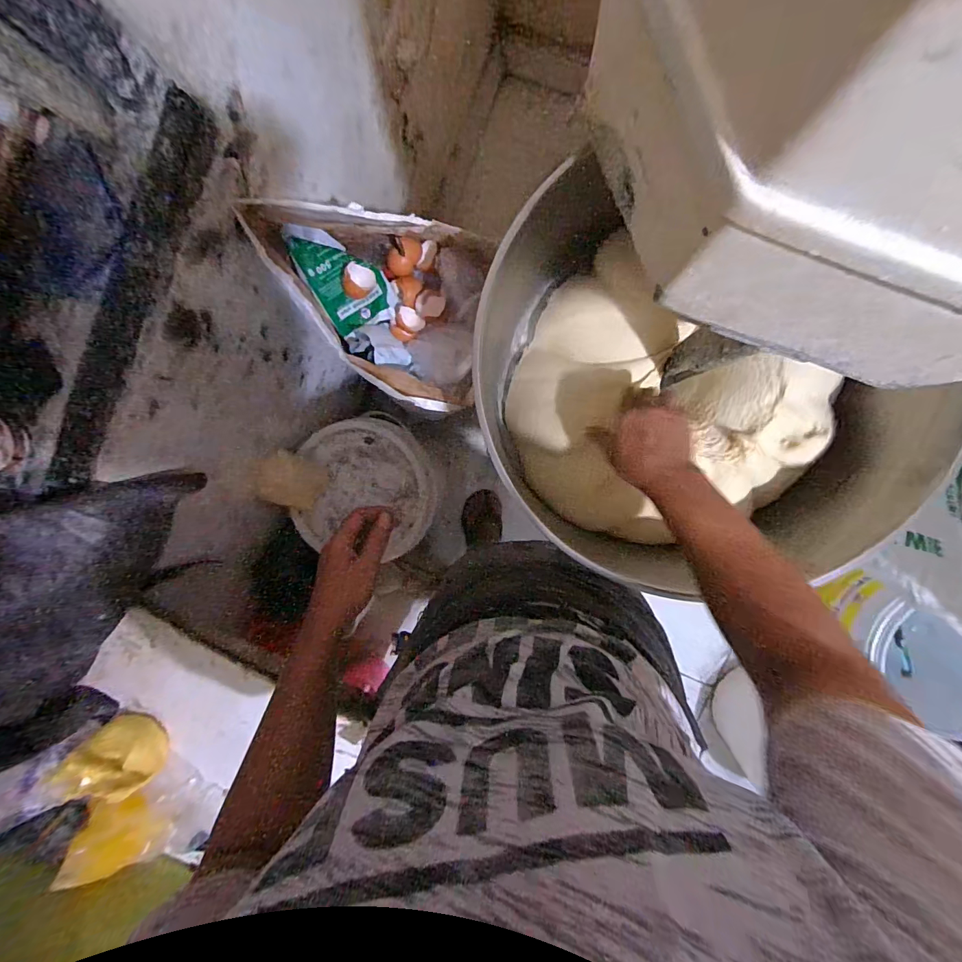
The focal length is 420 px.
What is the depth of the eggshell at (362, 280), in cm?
56.7
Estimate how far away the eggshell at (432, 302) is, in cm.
60.6
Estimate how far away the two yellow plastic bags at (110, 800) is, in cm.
55.9
